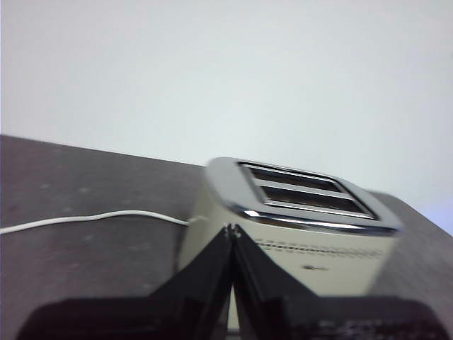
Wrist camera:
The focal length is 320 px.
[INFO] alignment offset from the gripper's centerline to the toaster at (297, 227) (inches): right: 2.6 and down: 3.8
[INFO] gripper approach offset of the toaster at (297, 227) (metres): 0.172
